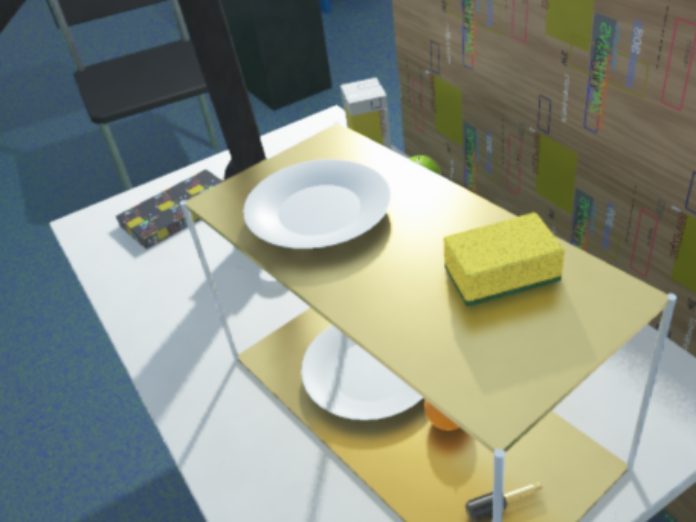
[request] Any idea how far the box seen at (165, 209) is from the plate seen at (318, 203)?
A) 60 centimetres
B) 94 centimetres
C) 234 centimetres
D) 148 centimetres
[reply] A) 60 centimetres
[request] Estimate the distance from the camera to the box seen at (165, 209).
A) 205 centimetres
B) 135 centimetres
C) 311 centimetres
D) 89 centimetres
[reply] B) 135 centimetres
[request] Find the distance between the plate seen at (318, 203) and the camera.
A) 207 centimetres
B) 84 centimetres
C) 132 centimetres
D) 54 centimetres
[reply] B) 84 centimetres
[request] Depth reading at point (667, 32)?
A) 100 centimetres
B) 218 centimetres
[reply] A) 100 centimetres
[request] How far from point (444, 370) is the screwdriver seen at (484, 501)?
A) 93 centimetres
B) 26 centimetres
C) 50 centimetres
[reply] B) 26 centimetres
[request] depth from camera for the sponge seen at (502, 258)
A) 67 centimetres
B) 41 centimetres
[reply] A) 67 centimetres
